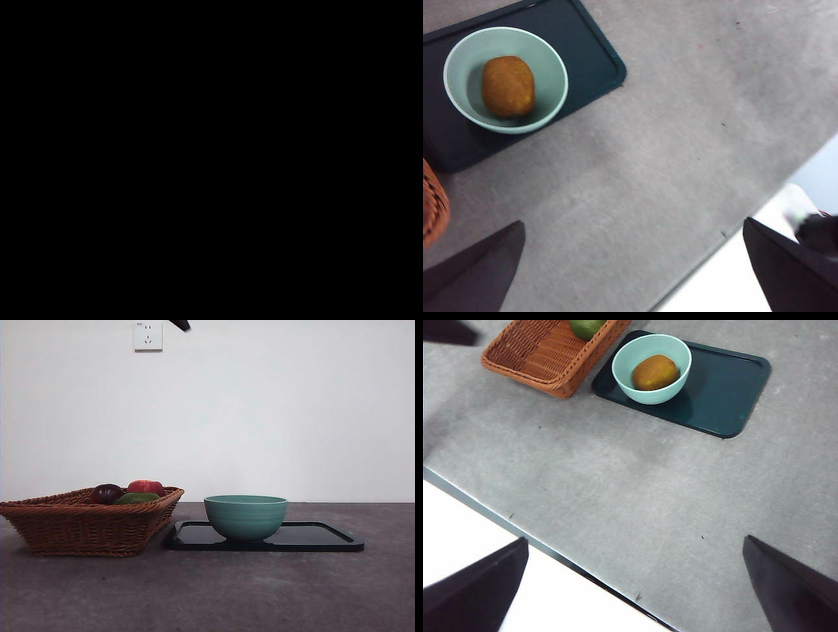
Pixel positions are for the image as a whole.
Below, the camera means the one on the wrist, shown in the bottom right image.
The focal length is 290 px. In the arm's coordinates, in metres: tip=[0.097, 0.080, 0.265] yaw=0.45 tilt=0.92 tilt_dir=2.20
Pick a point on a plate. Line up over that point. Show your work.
Plate: pixel (724, 392)
Spot straight below the gripper: (684, 609)
Gap right in the picture ≈ 0.088 m
Gap up in the picture ≈ 0.308 m
Picture right, in the arm's axes = (cos(yaw), sin(yaw)) = (cos(0.45), sin(0.45)) = (0.900, 0.435)
Picture up, in the arm's axes = (-sin(yaw), cos(yaw)) = (-0.435, 0.900)
Move = gap right × picture right + gap up × picture up = 0.088 × (0.900, 0.435) + 0.308 × (-0.435, 0.900) = (-0.055, 0.315) m
New position = tip + move = (0.097, 0.080) + (-0.055, 0.315) = (0.042, 0.395) m
Distance to move = √((-0.055)² + 0.315²) = 0.320 m
Lined up before the move (within 0.02 m)? 0.320 ≥ 0.02, so no
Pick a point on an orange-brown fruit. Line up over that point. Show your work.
Orange-brown fruit: pixel (655, 372)
Spot straight below the gripper: (684, 609)
Gap right in the picture ≈ -0.014 m
Gap up in the picture ≈ 0.323 m
Picture right, in the arm's axes = (cos(yaw), sin(yaw)) = (cos(0.45), sin(0.45)) = (0.900, 0.435)
Picture up, in the arm's axes = (-sin(yaw), cos(yaw)) = (-0.435, 0.900)
Move = gap right × picture right + gap up × picture up = -0.014 × (0.900, 0.435) + 0.323 × (-0.435, 0.900) = (-0.153, 0.285) m
New position = tip + move = (0.097, 0.080) + (-0.153, 0.285) = (-0.056, 0.365) m
Distance to move = √((-0.153)² + 0.285²) = 0.323 m
Lined up before the move (within 0.02 m)? 0.323 ≥ 0.02, so no
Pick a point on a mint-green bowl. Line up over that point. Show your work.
Mint-green bowl: pixel (643, 349)
Spot straight below the gripper: (684, 609)
Gap right in the picture ≈ -0.033 m
Gap up in the picture ≈ 0.383 m
Picture right, in the arm's axes = (cos(yaw), sin(yaw)) = (cos(0.45), sin(0.45)) = (0.900, 0.435)
Picture up, in the arm's axes = (-sin(yaw), cos(yaw)) = (-0.435, 0.900)
Move = gap right × picture right + gap up × picture up = -0.033 × (0.900, 0.435) + 0.383 × (-0.435, 0.900) = (-0.196, 0.330) m
New position = tip + move = (0.097, 0.080) + (-0.196, 0.330) = (-0.099, 0.410) m
Distance to move = √((-0.196)² + 0.330²) = 0.384 m
Lined up before the move (within 0.02 m)? 0.384 ≥ 0.02, so no
